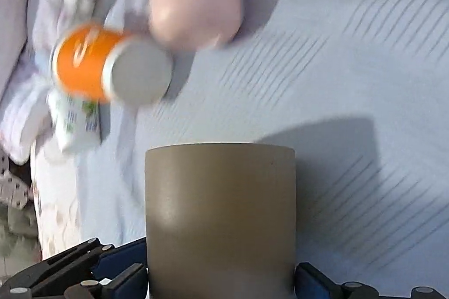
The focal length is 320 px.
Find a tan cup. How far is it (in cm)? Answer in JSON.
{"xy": [219, 203], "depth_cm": 10.7}
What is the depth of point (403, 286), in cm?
13.2
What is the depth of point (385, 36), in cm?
12.9
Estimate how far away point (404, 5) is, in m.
0.117
